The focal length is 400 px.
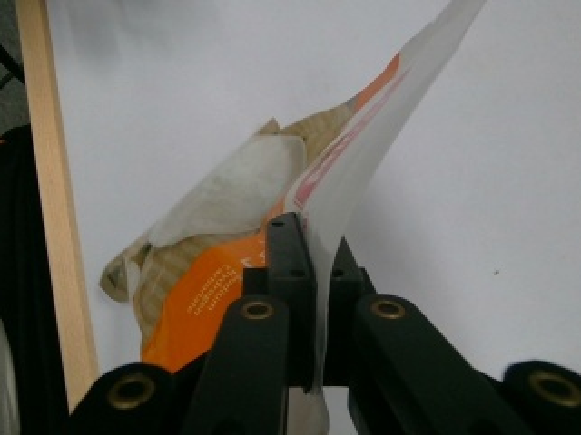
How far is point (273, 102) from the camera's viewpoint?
269 mm

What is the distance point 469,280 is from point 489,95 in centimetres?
14.0

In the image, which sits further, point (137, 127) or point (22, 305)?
point (22, 305)

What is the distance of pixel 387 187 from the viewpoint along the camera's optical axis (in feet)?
0.860

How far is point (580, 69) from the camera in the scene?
316 mm

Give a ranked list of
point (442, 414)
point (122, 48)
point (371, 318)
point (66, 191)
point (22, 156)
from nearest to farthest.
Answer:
point (442, 414) < point (371, 318) < point (66, 191) < point (122, 48) < point (22, 156)

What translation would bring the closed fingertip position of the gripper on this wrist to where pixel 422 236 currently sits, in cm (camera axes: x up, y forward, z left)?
(-0.4, 14.3, -8.1)

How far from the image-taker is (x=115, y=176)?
0.781 ft

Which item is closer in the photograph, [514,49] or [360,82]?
[360,82]

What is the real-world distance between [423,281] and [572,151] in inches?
6.09

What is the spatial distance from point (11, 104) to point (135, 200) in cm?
98.1

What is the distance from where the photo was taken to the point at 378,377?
63 mm

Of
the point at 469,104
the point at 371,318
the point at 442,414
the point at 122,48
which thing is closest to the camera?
the point at 442,414

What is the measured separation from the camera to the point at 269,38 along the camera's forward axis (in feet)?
0.929

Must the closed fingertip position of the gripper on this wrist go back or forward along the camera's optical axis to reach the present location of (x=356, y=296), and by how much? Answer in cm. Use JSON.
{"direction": "back", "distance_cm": 3.3}

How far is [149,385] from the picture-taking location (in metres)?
0.056

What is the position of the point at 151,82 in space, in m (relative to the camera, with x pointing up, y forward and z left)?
(0.091, 0.259, 0.094)

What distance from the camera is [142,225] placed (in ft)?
0.761

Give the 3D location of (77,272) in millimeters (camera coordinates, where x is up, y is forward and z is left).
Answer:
(-32, 219, 123)

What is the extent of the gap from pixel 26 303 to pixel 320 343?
0.924ft

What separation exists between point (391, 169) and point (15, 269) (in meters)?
0.286

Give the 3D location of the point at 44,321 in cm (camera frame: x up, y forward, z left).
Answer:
(-7.5, 27.0, 17.6)

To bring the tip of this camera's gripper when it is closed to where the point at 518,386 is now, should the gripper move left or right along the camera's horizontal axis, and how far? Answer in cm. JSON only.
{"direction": "right", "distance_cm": 3.0}

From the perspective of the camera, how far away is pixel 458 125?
284mm

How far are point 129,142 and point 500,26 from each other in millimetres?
294

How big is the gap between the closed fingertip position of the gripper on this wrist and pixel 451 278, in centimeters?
17.1

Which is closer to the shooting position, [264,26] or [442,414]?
[442,414]
